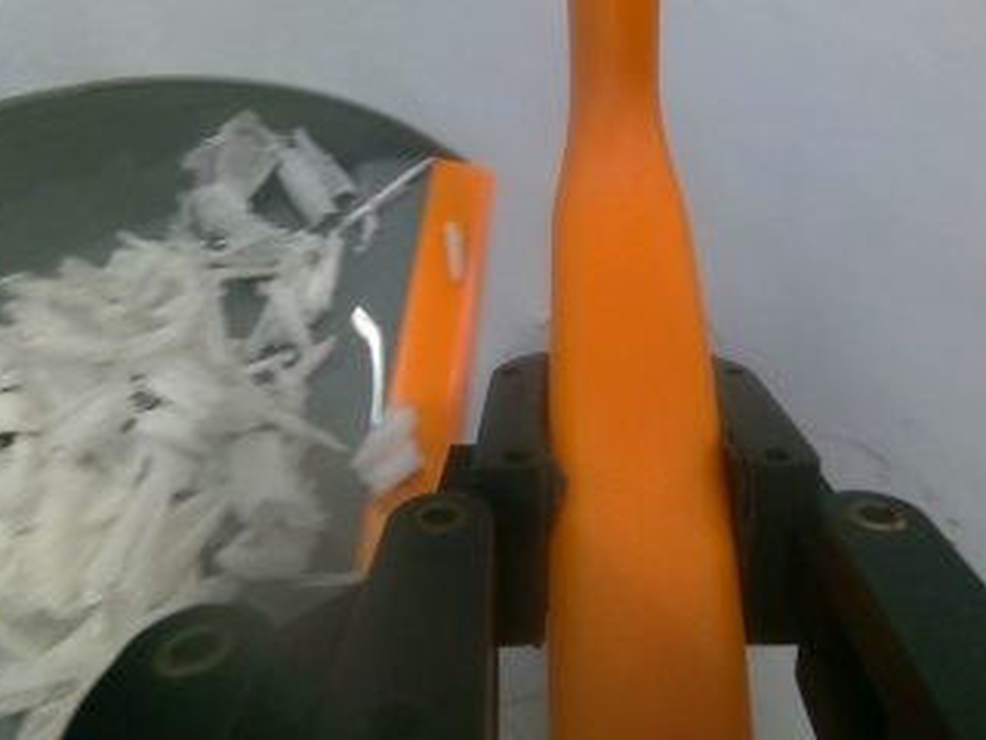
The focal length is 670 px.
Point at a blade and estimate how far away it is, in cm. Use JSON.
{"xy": [445, 309], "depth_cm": 16.6}
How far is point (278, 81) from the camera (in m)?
0.21
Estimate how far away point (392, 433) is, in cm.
14.9
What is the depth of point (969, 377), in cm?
16.7
